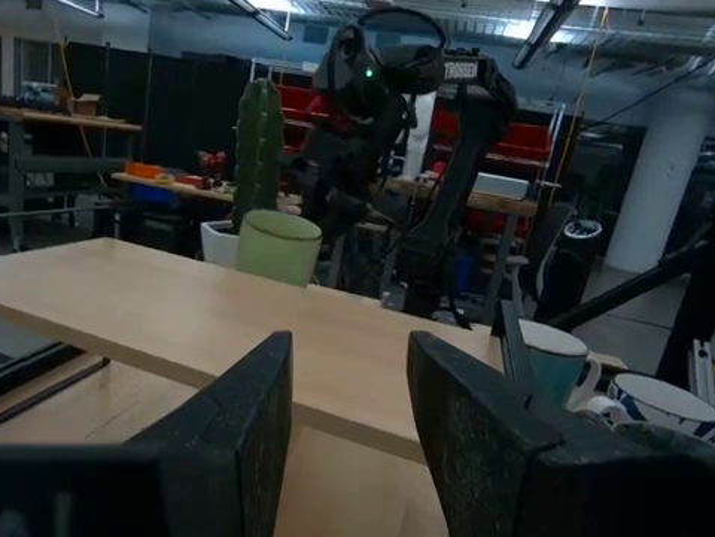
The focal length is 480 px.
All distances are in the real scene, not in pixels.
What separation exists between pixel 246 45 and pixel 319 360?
465.7 centimetres

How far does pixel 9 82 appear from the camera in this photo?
3703mm

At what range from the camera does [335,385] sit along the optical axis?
0.890ft

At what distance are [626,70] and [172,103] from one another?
363.7cm

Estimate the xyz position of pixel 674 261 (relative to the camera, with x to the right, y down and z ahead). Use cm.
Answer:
(42.7, -0.9, 69.0)

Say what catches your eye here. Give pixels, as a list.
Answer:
- green mug [279,245]

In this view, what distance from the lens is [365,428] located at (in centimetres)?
24.0

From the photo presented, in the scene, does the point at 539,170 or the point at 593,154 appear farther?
the point at 593,154

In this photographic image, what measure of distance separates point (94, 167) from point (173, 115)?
97.2cm

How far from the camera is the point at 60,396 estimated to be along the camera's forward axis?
0.434 meters

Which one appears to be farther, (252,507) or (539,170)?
(539,170)

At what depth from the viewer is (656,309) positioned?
3866 mm

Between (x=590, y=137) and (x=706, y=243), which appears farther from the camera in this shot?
(x=590, y=137)

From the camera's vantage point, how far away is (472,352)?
1.199 ft

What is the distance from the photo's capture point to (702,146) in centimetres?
399.5

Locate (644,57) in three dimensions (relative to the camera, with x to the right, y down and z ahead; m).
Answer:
(2.214, -1.638, 3.943)

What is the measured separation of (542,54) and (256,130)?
13.435 feet

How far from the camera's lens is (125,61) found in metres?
3.774
